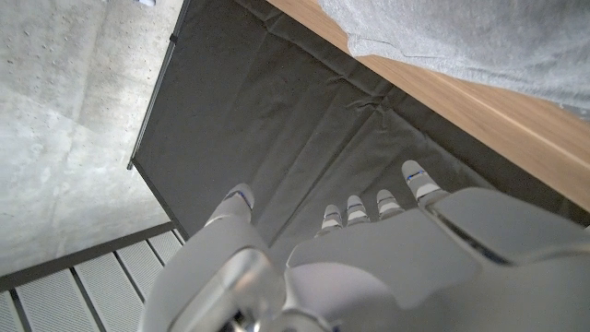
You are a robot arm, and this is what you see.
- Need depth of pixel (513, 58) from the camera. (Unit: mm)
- 163 millimeters, roughly.
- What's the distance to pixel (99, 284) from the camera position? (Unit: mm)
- Close to 1204 millimeters.
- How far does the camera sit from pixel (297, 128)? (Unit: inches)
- Depth: 23.4 inches.
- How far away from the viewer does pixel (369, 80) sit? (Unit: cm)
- The depth is 50.9 centimeters.
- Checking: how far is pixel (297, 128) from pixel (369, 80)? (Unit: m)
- It's about 0.218 meters.
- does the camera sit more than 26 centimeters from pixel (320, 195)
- Yes.
